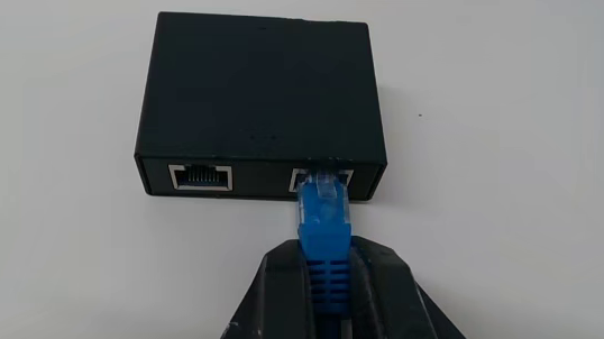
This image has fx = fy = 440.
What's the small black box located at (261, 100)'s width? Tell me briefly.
Around 5.5 centimeters across.
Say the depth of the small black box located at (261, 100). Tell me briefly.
About 10.3 centimeters.
